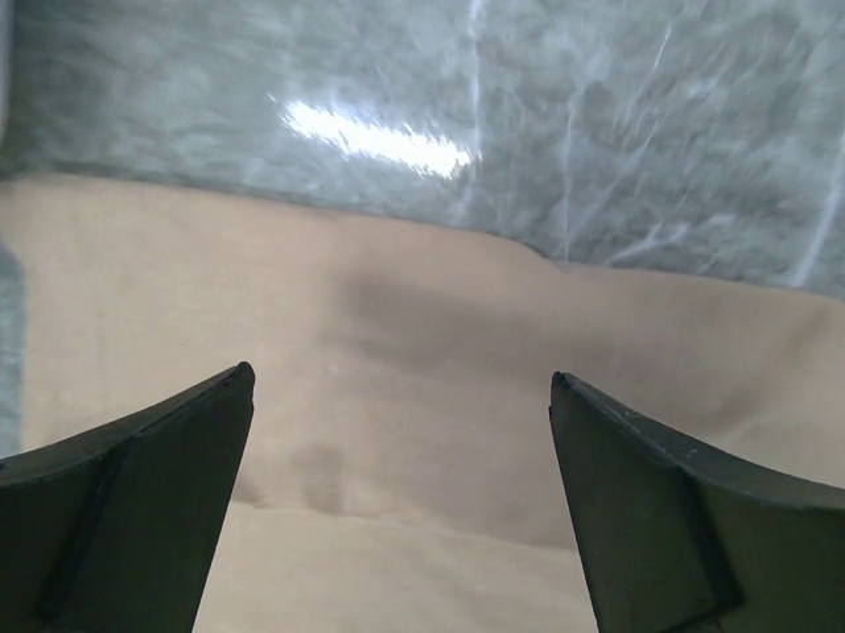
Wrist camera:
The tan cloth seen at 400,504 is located 9.8 cm from the end effector's fingertips.
